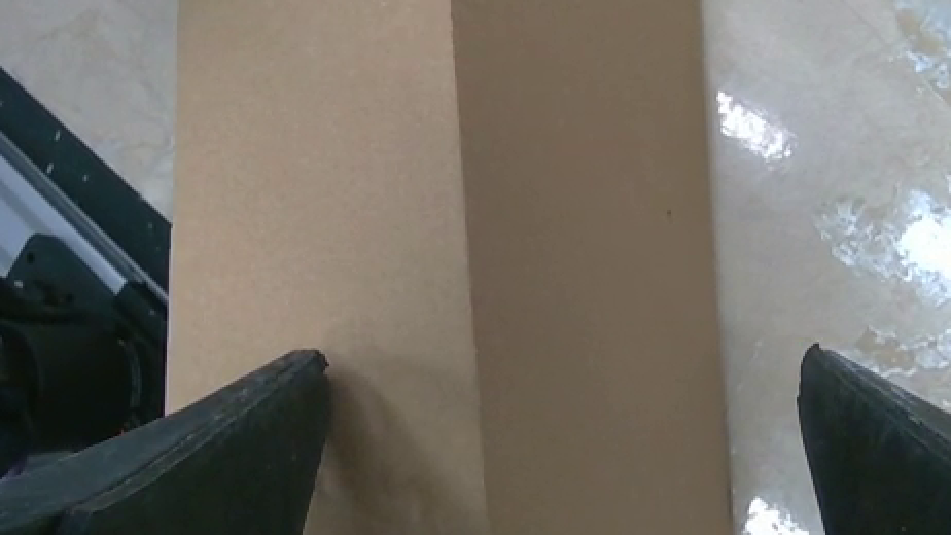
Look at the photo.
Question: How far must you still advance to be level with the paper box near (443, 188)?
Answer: Approx. 2.7 centimetres.

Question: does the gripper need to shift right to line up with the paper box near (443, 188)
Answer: No

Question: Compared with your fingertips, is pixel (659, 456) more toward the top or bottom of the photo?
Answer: Bottom.

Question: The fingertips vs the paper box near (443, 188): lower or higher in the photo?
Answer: Lower.

